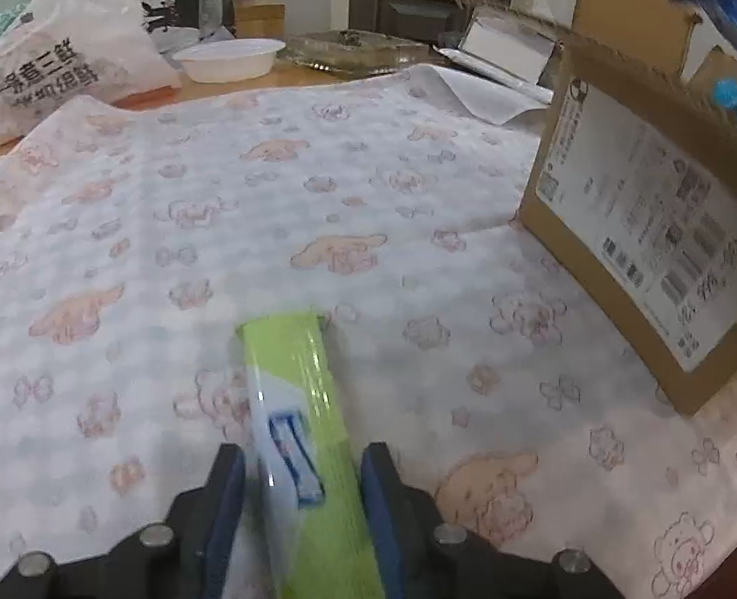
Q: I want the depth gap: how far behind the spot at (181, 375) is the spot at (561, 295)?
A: 0.063 m
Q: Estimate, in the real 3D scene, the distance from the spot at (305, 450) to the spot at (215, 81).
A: 0.478 m
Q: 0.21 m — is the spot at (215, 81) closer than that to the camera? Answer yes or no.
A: no
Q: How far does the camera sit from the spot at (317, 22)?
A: 1.483 m
